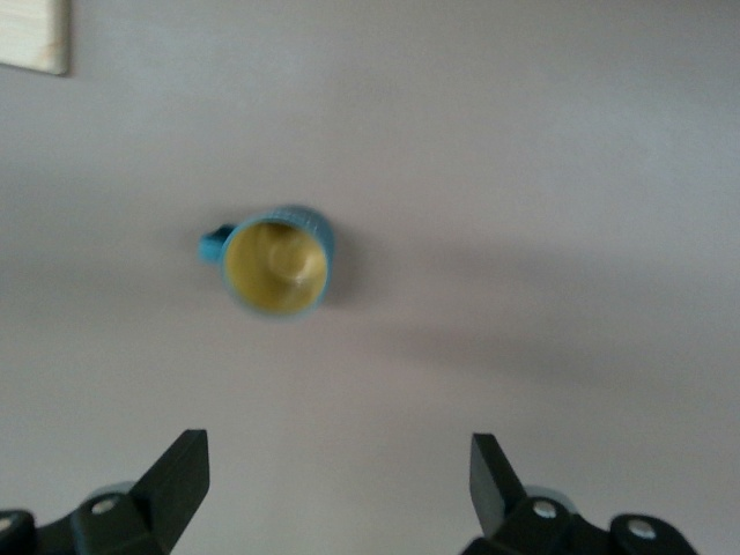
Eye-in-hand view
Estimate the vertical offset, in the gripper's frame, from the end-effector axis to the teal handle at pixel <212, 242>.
Move 6.6 centimeters up.
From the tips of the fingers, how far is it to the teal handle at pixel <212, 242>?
Around 25.7 centimeters, I'd say.
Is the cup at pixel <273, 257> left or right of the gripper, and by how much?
8.3 centimeters left or so.
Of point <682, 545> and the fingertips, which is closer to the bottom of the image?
Point <682, 545> is nearer the bottom of the image than the fingertips.
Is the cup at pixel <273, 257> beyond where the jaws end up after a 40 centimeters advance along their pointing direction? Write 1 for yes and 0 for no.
0
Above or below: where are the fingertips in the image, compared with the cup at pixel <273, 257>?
The fingertips appear below the cup at pixel <273, 257> in the image.
